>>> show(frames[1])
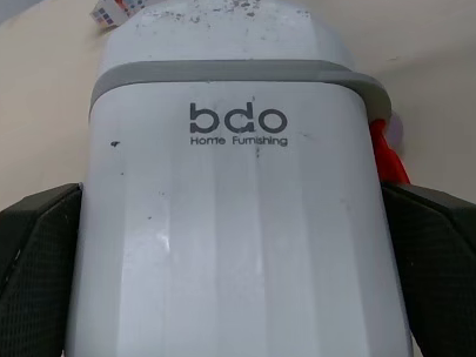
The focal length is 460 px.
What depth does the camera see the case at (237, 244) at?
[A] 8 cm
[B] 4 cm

A

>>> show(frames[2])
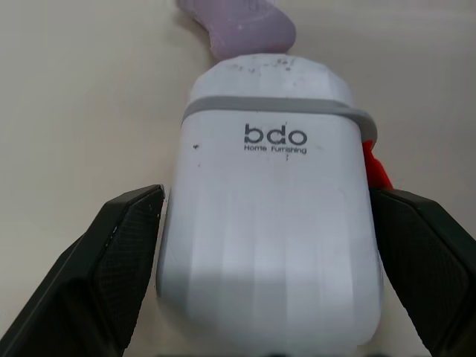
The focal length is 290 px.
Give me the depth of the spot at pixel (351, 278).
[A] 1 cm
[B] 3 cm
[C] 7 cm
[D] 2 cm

C

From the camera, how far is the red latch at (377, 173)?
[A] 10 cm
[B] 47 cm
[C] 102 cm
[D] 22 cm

A

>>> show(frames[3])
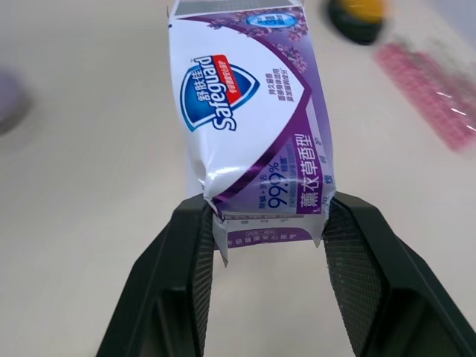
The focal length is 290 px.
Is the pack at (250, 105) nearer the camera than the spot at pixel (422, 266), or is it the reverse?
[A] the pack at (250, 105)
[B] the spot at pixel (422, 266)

B

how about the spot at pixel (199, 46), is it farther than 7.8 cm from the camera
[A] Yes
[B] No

A

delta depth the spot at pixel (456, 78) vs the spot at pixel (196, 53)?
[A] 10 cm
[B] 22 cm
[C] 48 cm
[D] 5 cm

B

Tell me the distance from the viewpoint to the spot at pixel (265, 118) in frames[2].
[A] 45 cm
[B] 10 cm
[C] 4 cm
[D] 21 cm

B

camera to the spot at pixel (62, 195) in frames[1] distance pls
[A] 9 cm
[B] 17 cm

A

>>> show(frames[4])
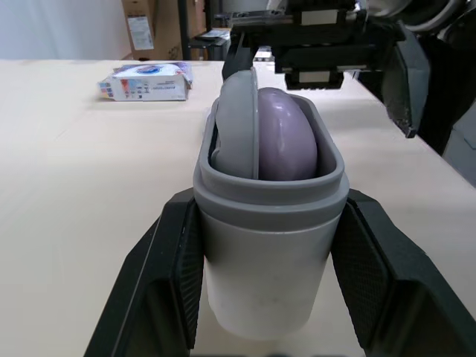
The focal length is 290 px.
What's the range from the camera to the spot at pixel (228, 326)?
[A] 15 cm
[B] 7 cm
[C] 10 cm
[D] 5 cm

C

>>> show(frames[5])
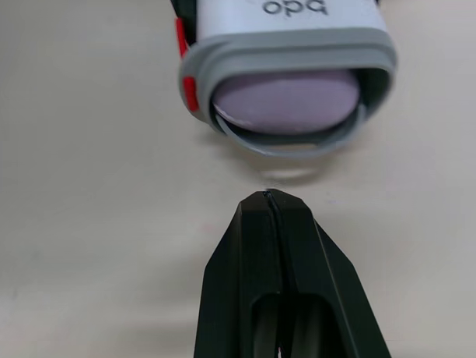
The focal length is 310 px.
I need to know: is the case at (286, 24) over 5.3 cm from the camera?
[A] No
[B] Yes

B

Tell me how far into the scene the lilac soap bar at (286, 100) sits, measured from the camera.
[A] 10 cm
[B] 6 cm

A

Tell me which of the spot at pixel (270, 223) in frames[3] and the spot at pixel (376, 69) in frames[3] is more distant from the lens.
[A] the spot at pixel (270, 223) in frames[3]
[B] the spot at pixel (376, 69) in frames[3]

B

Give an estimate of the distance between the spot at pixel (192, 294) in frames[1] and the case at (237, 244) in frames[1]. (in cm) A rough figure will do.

1 cm

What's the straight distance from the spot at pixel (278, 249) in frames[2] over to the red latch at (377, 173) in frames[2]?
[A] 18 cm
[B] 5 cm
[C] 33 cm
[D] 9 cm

B

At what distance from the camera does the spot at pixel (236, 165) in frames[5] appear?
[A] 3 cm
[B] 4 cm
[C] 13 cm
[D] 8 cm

C

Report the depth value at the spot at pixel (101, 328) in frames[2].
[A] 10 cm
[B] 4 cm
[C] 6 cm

C

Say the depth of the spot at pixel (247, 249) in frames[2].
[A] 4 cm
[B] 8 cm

B

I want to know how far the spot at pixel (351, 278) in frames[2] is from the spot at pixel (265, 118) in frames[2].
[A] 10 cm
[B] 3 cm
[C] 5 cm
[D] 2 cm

C

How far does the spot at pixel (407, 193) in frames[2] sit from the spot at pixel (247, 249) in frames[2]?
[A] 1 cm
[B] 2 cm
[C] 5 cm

C

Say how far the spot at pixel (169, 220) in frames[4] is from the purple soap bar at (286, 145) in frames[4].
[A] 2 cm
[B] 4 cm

B

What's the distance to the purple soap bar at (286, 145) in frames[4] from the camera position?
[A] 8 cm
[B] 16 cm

A

